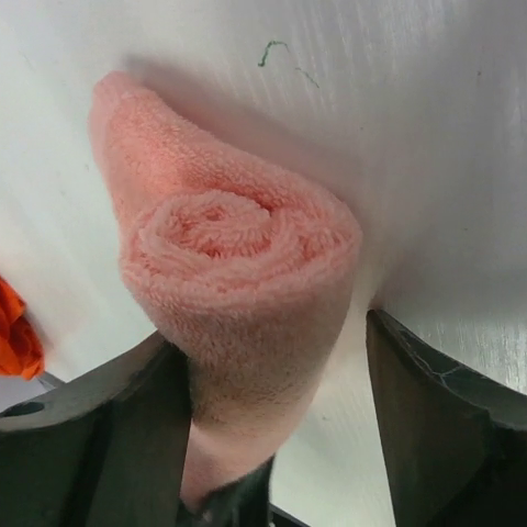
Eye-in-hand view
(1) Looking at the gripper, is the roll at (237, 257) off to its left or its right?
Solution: Left.
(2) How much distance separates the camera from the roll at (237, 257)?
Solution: 0.114 meters.
